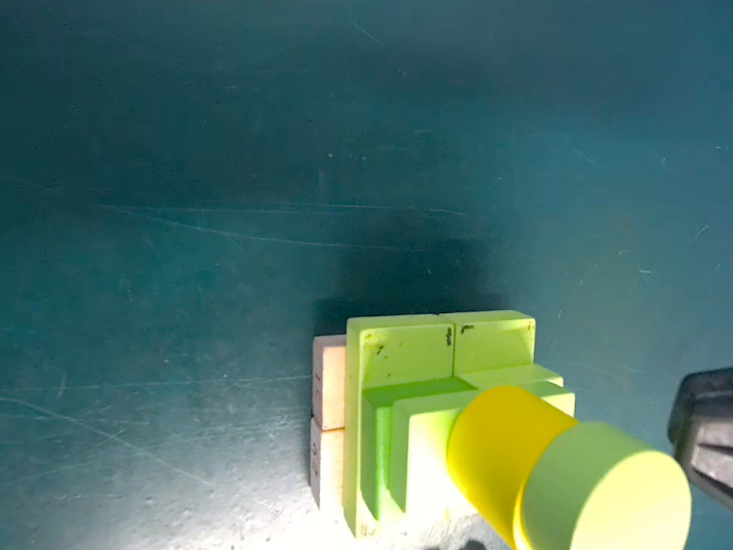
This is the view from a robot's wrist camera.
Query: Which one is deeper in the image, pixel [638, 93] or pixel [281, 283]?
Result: pixel [638, 93]
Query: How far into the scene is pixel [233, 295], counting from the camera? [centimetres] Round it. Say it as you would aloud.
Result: seventeen centimetres
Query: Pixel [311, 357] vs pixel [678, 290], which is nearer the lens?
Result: pixel [311, 357]
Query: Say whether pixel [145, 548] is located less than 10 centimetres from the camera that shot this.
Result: no
